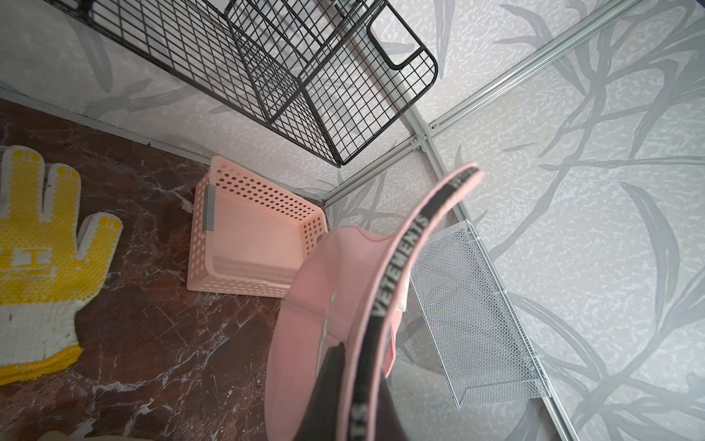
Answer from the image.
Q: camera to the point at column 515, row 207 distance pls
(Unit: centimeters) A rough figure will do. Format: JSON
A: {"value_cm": 62}
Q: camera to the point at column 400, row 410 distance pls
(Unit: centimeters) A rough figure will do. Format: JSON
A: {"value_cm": 70}
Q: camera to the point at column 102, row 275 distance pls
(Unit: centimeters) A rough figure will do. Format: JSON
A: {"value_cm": 30}
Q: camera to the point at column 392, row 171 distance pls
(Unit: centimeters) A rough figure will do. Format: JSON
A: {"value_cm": 80}
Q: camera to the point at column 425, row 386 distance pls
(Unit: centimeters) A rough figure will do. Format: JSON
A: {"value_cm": 68}
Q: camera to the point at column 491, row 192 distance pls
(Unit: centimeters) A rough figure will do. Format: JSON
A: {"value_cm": 65}
